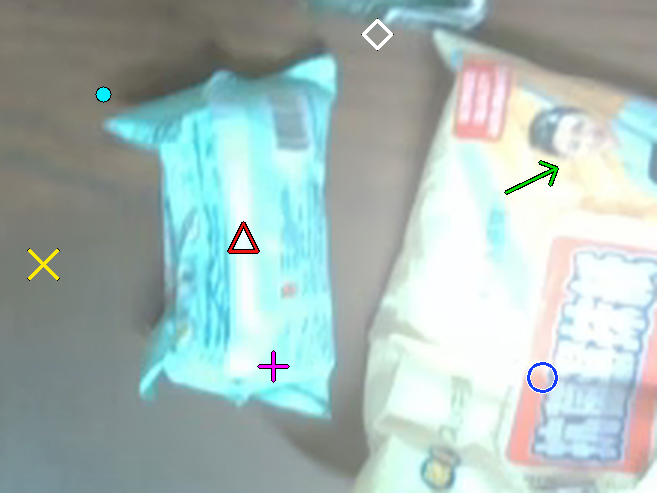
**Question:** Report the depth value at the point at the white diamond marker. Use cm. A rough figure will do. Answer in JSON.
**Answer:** {"value_cm": 38}

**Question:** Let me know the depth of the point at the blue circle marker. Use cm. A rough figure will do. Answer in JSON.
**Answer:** {"value_cm": 35}

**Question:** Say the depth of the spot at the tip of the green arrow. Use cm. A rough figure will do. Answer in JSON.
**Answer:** {"value_cm": 35}

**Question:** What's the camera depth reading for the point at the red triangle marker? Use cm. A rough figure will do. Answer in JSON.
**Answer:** {"value_cm": 33}

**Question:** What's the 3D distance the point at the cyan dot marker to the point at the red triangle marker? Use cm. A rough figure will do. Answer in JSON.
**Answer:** {"value_cm": 8}

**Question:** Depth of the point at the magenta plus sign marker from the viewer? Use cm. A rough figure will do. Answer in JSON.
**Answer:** {"value_cm": 33}

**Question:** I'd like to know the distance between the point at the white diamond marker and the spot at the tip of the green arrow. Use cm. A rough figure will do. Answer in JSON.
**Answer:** {"value_cm": 8}

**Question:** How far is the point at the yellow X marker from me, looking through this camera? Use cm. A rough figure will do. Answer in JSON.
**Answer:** {"value_cm": 35}

